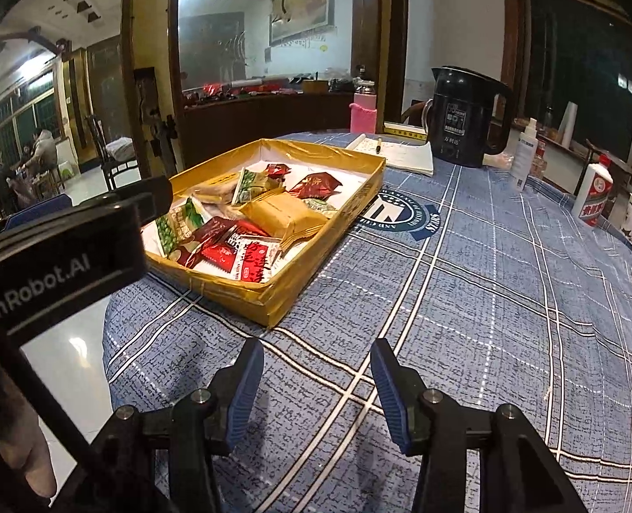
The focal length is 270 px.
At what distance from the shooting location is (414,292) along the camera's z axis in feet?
0.701

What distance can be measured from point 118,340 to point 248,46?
63.48 inches

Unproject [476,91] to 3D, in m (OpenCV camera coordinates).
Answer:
(0.350, -0.371, 0.438)

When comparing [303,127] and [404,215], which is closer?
[404,215]

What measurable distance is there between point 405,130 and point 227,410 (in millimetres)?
943

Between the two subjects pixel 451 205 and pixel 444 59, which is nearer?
pixel 451 205

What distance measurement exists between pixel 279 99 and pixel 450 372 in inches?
58.27

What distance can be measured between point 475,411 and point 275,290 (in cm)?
13.0

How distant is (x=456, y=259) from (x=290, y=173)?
0.898 ft

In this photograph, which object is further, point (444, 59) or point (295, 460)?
point (444, 59)

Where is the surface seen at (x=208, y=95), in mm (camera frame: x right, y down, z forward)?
(-572, -881, 1190)

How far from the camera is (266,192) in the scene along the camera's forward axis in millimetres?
281

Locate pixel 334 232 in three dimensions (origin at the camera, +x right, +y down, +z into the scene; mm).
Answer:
(16, -20, 231)

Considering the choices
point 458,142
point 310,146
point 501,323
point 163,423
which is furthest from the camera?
point 458,142

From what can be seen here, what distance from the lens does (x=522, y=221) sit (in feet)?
1.121

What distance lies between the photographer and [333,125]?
1543 millimetres

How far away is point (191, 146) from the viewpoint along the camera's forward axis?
119.0 cm

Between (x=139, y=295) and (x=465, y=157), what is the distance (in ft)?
2.119

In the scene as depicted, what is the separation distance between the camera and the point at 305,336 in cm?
17.7

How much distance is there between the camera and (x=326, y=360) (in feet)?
0.538

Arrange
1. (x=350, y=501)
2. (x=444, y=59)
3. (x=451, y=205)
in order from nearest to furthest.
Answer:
1. (x=350, y=501)
2. (x=451, y=205)
3. (x=444, y=59)

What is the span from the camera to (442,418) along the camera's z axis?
62 mm

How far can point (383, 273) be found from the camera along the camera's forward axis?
0.758 feet
